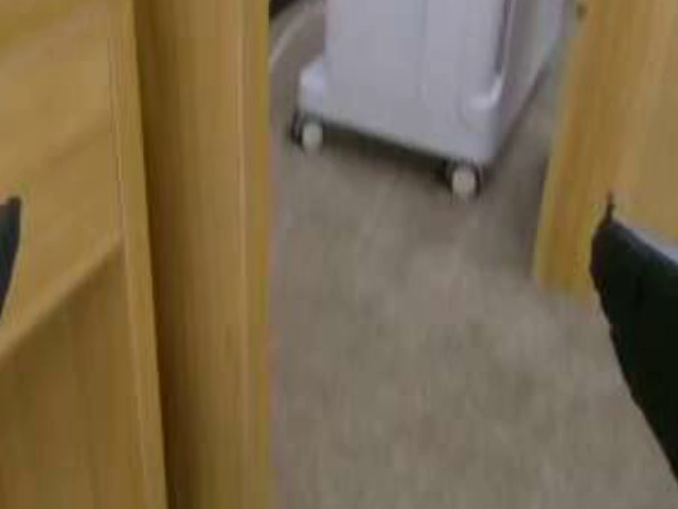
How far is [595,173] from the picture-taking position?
96.1 cm

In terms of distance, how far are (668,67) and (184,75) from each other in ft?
2.353

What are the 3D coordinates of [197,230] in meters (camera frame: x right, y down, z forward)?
(-0.074, -0.009, 0.372)

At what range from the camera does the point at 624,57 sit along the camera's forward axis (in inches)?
35.49

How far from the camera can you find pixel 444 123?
3.821ft

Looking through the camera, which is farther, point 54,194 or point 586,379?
point 586,379

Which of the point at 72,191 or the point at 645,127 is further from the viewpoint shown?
the point at 645,127

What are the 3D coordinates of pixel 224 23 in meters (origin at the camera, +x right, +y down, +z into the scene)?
(-0.052, -0.079, 0.325)

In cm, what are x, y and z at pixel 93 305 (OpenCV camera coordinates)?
(-11.7, 1.8, 33.5)

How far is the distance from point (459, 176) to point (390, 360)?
438 millimetres

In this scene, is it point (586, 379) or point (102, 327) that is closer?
point (102, 327)

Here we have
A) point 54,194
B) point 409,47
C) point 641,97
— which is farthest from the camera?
point 409,47

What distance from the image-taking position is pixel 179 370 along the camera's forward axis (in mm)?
410

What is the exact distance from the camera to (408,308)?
1.125 meters

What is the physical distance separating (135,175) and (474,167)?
953mm

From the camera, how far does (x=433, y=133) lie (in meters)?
1.188

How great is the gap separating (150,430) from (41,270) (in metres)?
0.107

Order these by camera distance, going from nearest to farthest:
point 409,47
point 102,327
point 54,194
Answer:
point 54,194 → point 102,327 → point 409,47

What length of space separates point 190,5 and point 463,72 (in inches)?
33.21

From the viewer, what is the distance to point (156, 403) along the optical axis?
35.8cm

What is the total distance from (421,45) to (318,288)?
32.4 centimetres

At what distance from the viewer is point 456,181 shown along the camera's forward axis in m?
1.394

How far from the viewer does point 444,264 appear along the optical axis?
1219 mm
